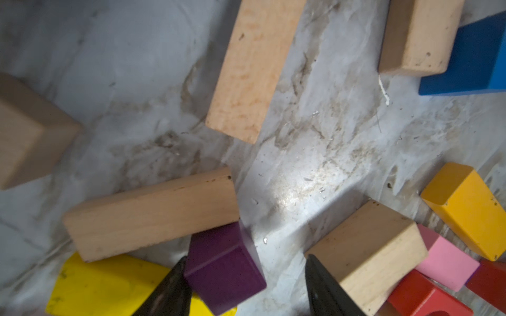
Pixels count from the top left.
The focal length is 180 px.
[request] From the tips of the fingers, how far is it to the yellow block at (110, 284)?
[reply] Close to 67 millimetres.
[request] In gripper coordinates, how is the plain wooden bar at (152, 213) offset from the fingertips?
[reply] I'd say 43 millimetres left, 34 millimetres up and 2 millimetres back.
[request] How far are you from the purple brick at (224, 268)? Measure from the fingertips.
[reply] 24 millimetres.
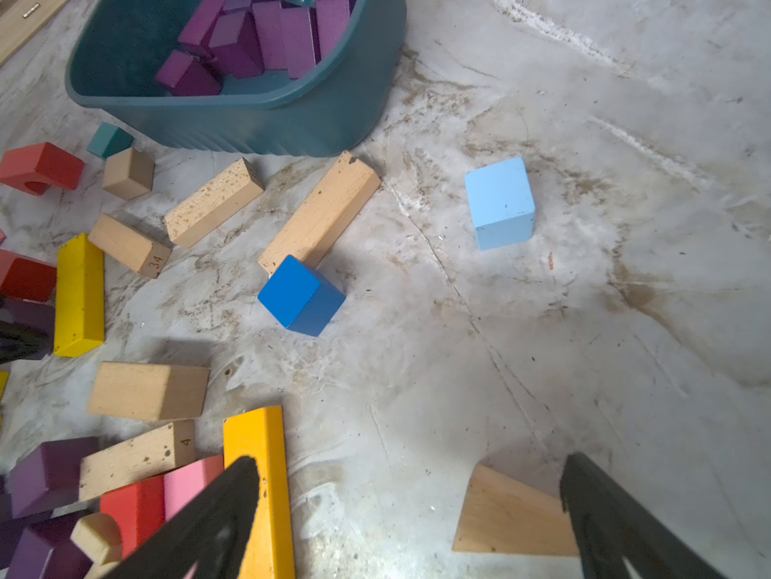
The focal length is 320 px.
[request] From the tips of the fingers, how far is it to the wooden wedge at (506, 522)?
[reply] Close to 55 millimetres.
